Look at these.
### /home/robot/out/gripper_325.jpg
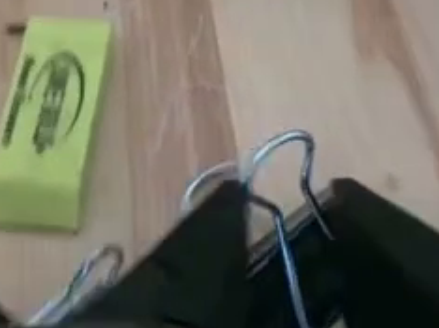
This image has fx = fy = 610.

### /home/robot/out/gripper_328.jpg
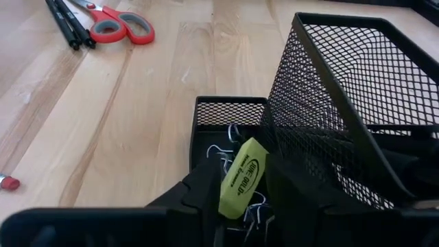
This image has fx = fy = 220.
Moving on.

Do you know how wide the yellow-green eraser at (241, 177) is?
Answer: 2.0 cm
